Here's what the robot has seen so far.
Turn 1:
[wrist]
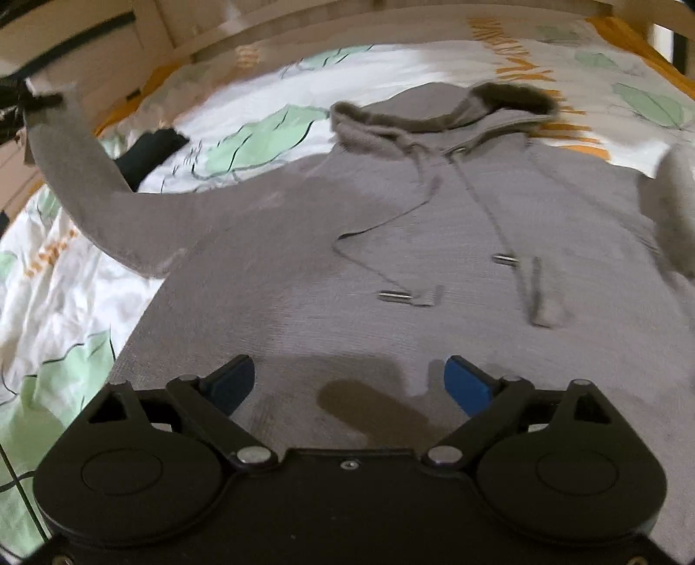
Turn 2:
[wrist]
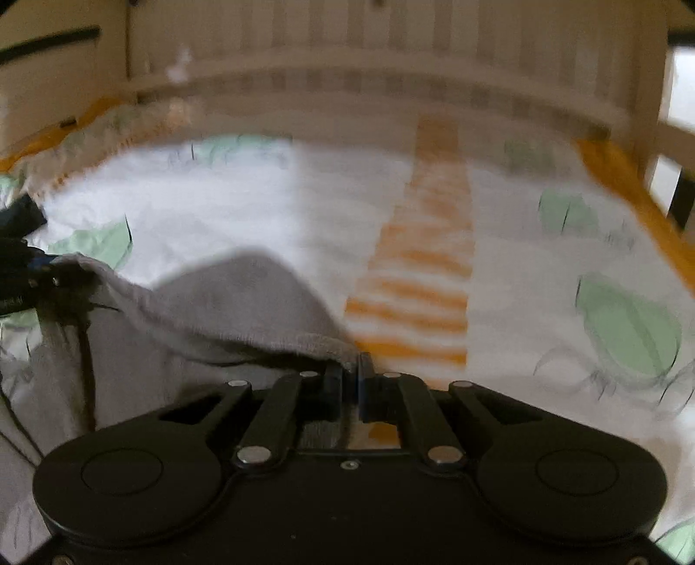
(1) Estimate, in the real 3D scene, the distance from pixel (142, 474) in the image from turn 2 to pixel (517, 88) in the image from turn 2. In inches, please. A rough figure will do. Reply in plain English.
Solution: The distance of pixel (142, 474) in the image from turn 2 from pixel (517, 88) in the image from turn 2 is about 37 inches.
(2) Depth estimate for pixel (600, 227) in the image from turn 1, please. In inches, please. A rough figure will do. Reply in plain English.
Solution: Pixel (600, 227) in the image from turn 1 lies at roughly 7 inches from the camera.
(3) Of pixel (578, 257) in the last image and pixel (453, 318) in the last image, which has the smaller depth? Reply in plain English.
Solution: Of pixel (578, 257) in the last image and pixel (453, 318) in the last image, the one in front from the camera's view is pixel (453, 318) in the last image.
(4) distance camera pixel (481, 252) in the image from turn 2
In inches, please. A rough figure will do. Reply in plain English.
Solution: Judging by eye, pixel (481, 252) in the image from turn 2 is 12 inches from the camera.
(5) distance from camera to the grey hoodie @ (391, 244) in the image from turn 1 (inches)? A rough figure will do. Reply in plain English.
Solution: The scene depth at the grey hoodie @ (391, 244) in the image from turn 1 is 9 inches.
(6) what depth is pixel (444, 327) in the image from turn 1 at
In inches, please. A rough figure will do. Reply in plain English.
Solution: Pixel (444, 327) in the image from turn 1 appears at a camera distance of 7 inches.
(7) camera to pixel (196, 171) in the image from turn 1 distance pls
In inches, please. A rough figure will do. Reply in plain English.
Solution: Pixel (196, 171) in the image from turn 1 is at a depth of 18 inches.
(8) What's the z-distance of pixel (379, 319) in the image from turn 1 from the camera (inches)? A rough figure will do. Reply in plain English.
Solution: From the lens, pixel (379, 319) in the image from turn 1 is about 7 inches away.
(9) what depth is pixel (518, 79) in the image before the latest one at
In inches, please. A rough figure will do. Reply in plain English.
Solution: In camera coordinates, pixel (518, 79) in the image before the latest one has a depth of 15 inches.
